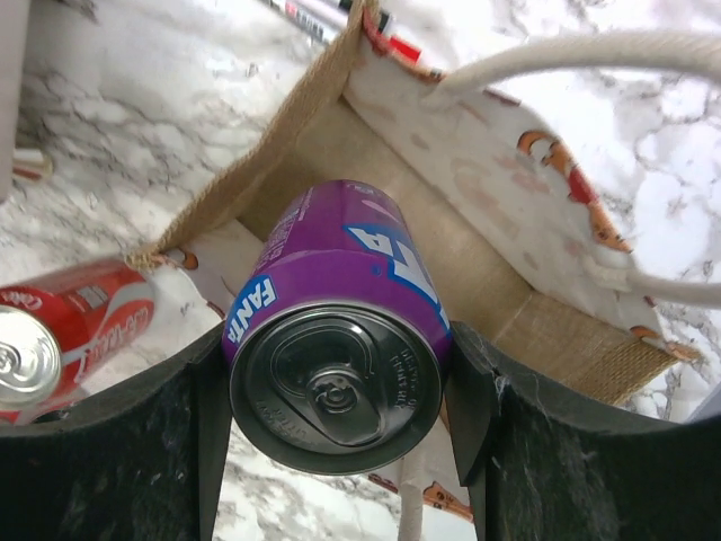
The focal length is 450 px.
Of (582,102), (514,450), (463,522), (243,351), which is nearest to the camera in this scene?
(514,450)

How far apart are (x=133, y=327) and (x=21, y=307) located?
3.09 inches

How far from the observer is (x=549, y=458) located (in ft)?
0.21

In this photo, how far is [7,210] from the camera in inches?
12.04

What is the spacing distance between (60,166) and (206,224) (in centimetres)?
19.3

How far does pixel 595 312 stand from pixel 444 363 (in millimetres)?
168

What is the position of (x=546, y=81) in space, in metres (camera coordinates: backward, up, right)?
(-0.320, 0.139, 0.134)

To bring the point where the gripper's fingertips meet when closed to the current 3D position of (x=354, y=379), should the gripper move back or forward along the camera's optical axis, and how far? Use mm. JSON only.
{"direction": "back", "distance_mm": 38}

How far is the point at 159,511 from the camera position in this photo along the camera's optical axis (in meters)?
0.08

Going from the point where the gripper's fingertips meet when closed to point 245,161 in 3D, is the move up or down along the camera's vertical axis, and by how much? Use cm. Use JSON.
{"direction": "up", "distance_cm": 6.0}

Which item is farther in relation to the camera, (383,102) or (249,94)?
(249,94)

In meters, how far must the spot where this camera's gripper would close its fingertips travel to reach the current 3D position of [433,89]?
0.10

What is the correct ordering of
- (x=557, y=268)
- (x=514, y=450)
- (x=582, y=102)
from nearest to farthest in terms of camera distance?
1. (x=514, y=450)
2. (x=557, y=268)
3. (x=582, y=102)

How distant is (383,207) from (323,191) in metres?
0.03

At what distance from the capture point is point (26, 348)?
21.2cm

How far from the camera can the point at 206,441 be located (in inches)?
4.13

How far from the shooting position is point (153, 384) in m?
0.09

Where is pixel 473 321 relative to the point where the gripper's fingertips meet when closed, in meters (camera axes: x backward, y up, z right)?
(-0.197, -0.020, 0.093)

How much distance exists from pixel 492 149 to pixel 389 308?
14.1 cm

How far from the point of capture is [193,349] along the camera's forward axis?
11.1 centimetres

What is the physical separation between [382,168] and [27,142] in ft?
0.80

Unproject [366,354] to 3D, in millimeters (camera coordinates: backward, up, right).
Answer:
(-112, -21, 1)

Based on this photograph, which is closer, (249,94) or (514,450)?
(514,450)

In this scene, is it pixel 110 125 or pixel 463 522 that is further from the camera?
pixel 463 522

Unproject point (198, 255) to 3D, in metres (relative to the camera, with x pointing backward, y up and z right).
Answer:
(-0.186, 0.007, -0.069)

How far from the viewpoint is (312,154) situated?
12.32 inches

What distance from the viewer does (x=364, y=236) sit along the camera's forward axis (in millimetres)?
132
